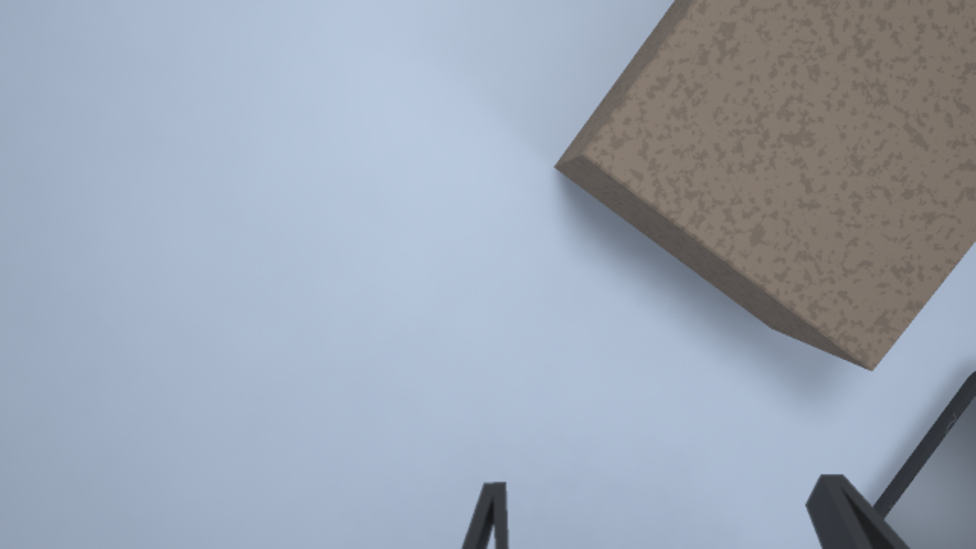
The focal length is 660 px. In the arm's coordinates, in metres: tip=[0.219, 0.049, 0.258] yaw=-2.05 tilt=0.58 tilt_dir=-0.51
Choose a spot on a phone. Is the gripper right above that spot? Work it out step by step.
Phone: at (938, 482)
Spot straight below the gripper: (546, 316)
Offset right in the picture ~ 0.161 m
Offset up in the picture ~ -0.073 m
Picture right, in the arm's axes = (cos(yaw), sin(yaw)) = (cos(-2.05), sin(-2.05)) = (-0.461, -0.887)
Picture up, in the arm's axes = (-sin(yaw), cos(yaw)) = (0.887, -0.461)
Move = offset right * picture right + offset up * picture up = 0.161 * (-0.461, -0.887) + (-0.073) * (0.887, -0.461) = (-0.139, -0.109) m
Goal = tip + move = (0.219, 0.049) + (-0.139, -0.109) = (0.080, -0.060) m
Length of the move = sqrt((-0.139)**2 + (-0.109)**2) = 0.177 m
Lined up (within 0.02 m)? 0.177 >= 0.02, so no
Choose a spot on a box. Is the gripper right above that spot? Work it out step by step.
Box: at (799, 157)
Spot straight below the gripper: (546, 316)
Offset right in the picture ~ 0.068 m
Offset up in the picture ~ 0.058 m
Picture right, in the arm's axes = (cos(yaw), sin(yaw)) = (cos(-2.05), sin(-2.05)) = (-0.461, -0.887)
Picture up, in the arm's axes = (-sin(yaw), cos(yaw)) = (0.887, -0.461)
Move = offset right * picture right + offset up * picture up = 0.068 * (-0.461, -0.887) + 0.058 * (0.887, -0.461) = (0.020, -0.087) m
Goal = tip + move = (0.219, 0.049) + (0.020, -0.087) = (0.239, -0.038) m
Length of the move = sqrt(0.020**2 + (-0.087)**2) = 0.089 m
Lined up (within 0.02 m)? 0.089 >= 0.02, so no
